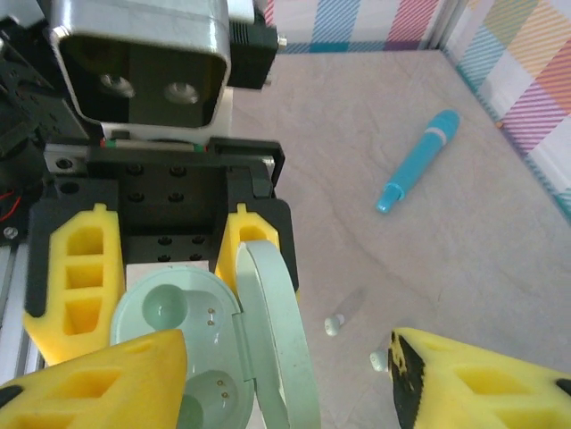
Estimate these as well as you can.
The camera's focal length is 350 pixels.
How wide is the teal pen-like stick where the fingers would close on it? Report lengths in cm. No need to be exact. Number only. 3
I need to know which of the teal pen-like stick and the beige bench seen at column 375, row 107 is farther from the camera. beige bench
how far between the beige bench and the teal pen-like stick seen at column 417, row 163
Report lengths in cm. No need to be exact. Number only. 16
